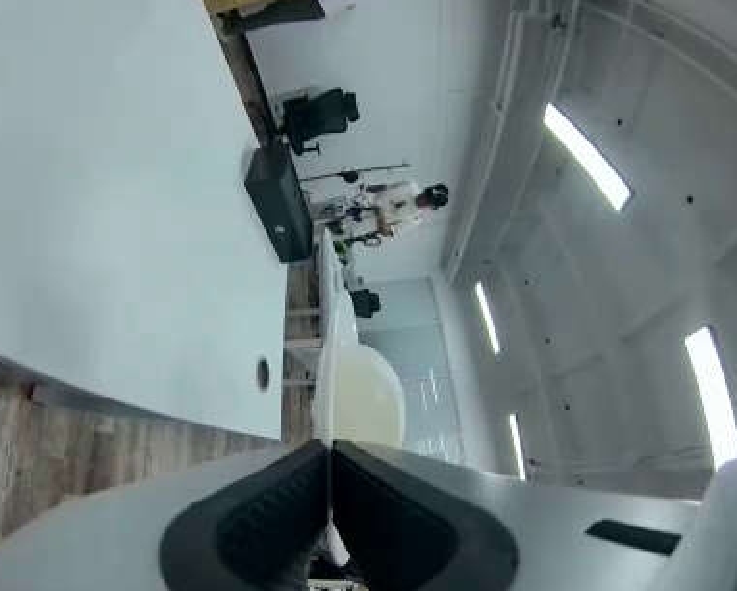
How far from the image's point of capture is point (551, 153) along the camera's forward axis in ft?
9.985

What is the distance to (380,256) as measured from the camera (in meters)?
4.824

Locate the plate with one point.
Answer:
(368, 399)

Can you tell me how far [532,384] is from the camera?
3.938 metres

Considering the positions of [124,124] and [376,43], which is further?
[376,43]

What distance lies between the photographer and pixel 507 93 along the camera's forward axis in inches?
96.12

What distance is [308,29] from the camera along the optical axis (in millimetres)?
2122

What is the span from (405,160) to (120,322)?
373.2cm

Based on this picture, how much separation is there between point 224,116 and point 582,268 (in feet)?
12.163

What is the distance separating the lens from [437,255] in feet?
16.423

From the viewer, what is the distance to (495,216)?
154.64 inches

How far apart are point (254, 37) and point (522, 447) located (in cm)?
541.6

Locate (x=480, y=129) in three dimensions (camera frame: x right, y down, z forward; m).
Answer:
(1.391, -1.985, 3.225)

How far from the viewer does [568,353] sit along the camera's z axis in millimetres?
3367

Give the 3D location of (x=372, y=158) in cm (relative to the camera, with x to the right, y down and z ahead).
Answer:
(7.5, -165.8, 337.4)

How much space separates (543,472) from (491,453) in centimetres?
79.5

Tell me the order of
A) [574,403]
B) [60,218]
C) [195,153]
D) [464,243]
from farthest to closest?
[464,243], [574,403], [195,153], [60,218]

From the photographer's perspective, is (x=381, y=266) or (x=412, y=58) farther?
(x=381, y=266)
